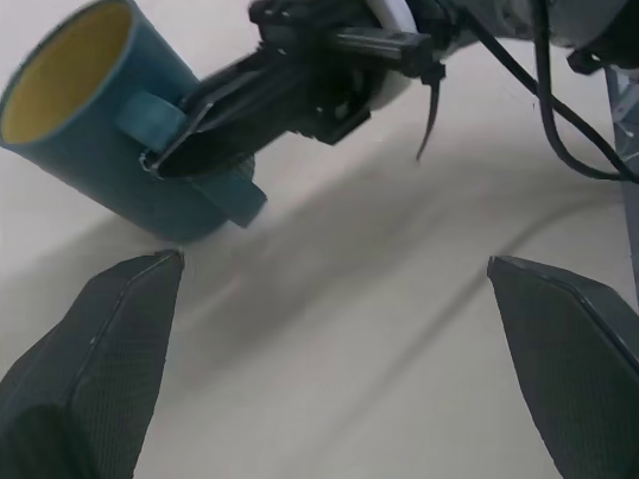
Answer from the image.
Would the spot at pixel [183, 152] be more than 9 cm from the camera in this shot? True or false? true
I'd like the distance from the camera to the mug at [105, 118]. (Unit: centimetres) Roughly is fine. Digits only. 17
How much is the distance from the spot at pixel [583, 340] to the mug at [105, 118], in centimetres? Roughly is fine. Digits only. 17
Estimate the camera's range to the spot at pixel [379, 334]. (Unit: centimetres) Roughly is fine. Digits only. 24
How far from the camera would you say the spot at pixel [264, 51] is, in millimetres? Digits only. 200
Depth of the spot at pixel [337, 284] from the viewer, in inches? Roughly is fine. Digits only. 10
